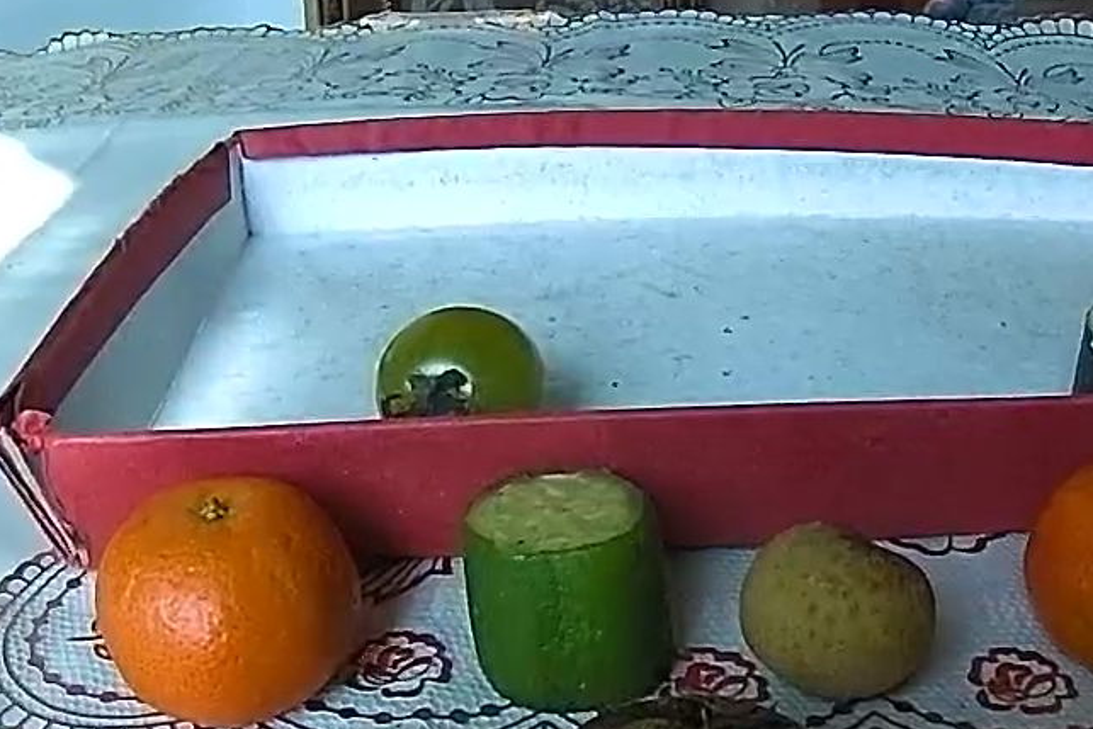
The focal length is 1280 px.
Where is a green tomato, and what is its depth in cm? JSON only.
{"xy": [459, 356], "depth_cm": 24.4}
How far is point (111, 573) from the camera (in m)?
0.186
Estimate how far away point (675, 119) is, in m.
0.377
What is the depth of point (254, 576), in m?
0.183
